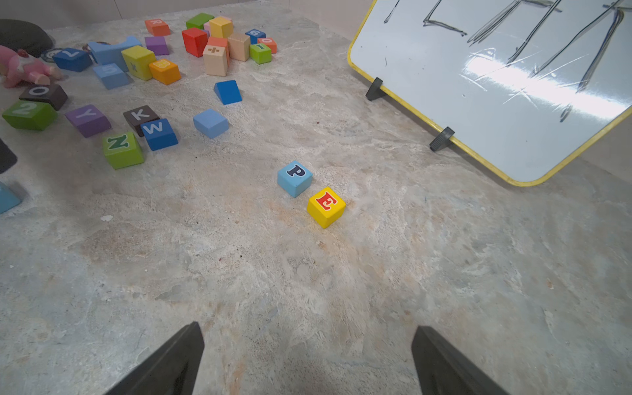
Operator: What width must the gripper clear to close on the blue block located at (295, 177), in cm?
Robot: 3.3cm
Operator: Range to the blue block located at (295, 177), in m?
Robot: 0.246m
